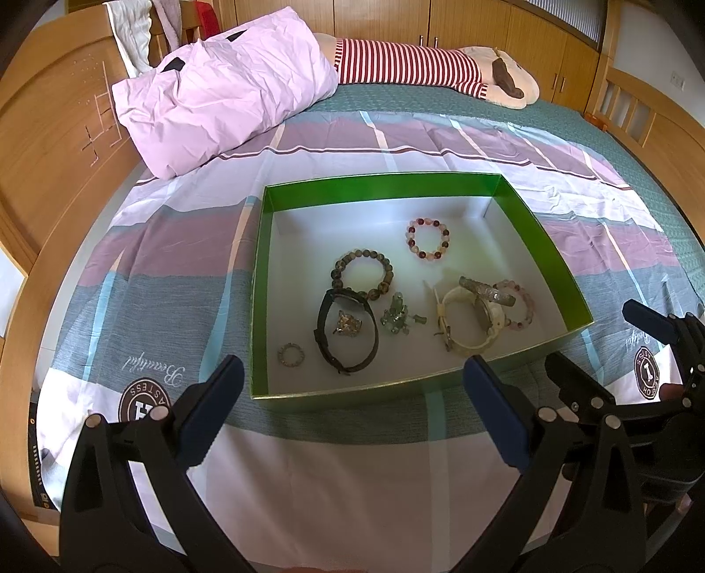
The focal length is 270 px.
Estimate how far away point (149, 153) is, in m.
0.358
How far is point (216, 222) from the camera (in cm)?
33.2
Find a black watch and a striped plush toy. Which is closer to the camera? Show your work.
Black watch: pixel (334, 293), depth ≈ 23.5 cm
Striped plush toy: pixel (480, 72), depth ≈ 66.1 cm
Comparison: 23.5 < 66.1
Closer to the camera: black watch
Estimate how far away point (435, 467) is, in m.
0.173
